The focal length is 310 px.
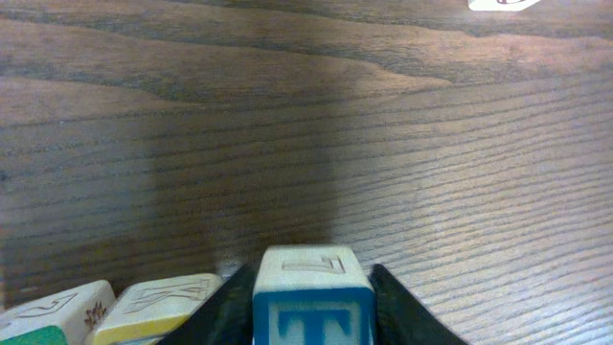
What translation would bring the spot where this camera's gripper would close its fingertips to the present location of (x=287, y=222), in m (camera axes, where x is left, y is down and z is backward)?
(0.007, -0.015, -0.021)

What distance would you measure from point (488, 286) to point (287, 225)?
9.8 cm

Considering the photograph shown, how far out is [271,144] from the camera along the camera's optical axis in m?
0.12

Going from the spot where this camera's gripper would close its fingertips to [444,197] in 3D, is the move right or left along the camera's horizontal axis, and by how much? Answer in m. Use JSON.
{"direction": "right", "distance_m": 0.059}

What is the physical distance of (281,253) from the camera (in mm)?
104

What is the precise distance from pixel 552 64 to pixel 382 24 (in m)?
0.09

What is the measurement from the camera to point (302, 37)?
0.12m

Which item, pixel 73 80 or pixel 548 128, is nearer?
pixel 73 80

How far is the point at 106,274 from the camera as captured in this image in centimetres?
10.2

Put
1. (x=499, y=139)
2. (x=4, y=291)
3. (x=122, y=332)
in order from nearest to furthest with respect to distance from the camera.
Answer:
1. (x=122, y=332)
2. (x=4, y=291)
3. (x=499, y=139)

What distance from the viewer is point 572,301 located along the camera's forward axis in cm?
15.4

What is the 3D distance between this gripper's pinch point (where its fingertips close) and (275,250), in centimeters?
1.9

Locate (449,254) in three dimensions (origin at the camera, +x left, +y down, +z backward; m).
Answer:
(-0.061, 0.036, -0.135)

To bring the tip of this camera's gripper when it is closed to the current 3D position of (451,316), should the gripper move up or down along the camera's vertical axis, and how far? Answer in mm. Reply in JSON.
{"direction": "down", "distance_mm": 30}

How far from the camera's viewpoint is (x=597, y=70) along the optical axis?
0.15 metres

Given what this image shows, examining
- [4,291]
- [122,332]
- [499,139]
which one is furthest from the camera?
[499,139]

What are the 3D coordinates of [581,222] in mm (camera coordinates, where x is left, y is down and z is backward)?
(-137, 25, -154)

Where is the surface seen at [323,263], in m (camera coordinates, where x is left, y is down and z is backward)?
(-0.004, 0.027, -0.092)

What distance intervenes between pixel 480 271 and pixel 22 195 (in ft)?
0.58

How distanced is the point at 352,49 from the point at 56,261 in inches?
4.97

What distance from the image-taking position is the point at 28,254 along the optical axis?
96 mm

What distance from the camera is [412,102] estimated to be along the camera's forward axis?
0.422 feet

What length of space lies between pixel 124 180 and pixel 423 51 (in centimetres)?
12.4

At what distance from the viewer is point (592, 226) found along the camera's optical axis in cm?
15.6

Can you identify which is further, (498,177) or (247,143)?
(498,177)

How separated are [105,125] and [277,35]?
66mm
